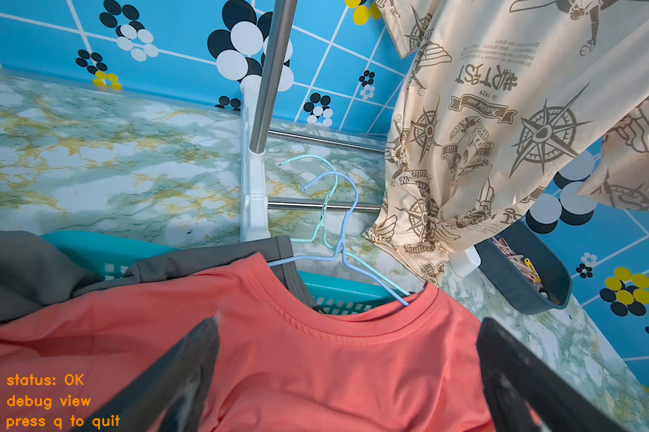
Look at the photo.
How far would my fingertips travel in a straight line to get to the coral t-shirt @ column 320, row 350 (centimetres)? 16.2 cm
